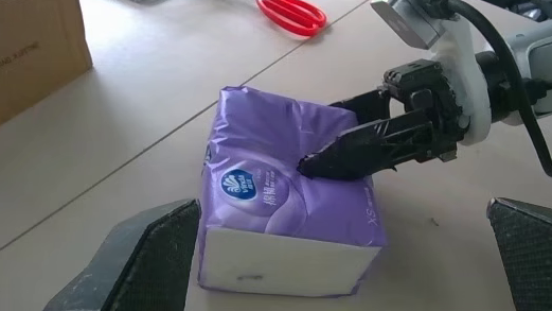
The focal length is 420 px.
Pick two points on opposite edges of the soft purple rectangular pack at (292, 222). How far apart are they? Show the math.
Actual size ≈ 12.5 cm
Opposite edges: (287, 294), (301, 101)
Apparent size = √((301 - 287)² + (294 - 101)²) = 194 px
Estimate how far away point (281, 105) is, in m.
0.272
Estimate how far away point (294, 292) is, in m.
0.246
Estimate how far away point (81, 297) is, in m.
0.061
